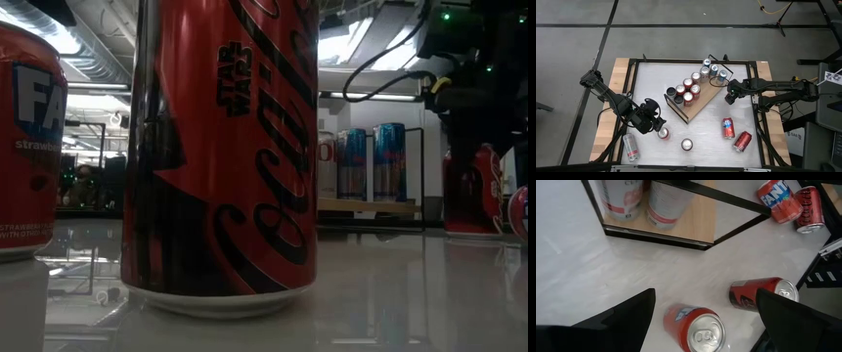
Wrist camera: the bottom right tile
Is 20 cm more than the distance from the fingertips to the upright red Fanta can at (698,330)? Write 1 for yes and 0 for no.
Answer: 1
